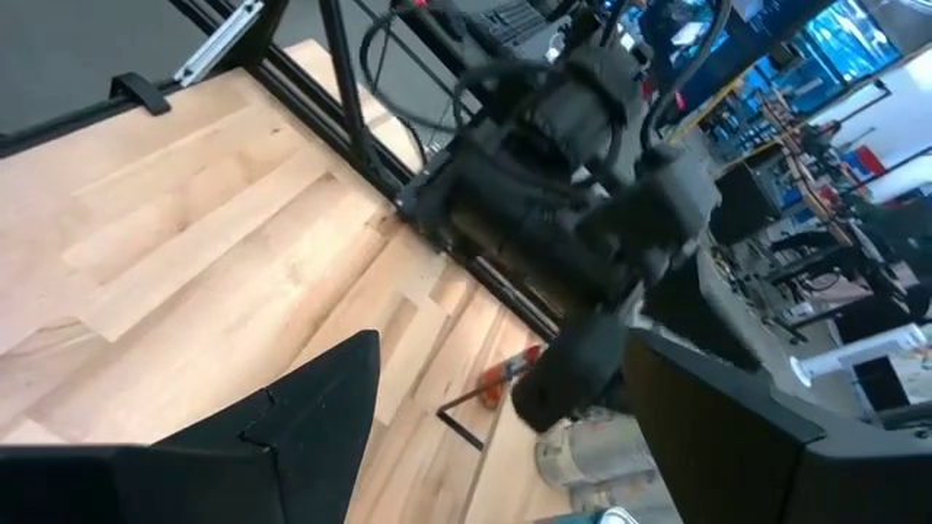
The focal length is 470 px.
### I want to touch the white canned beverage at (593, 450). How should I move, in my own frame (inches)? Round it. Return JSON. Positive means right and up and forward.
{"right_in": 4, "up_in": -10, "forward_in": 10}

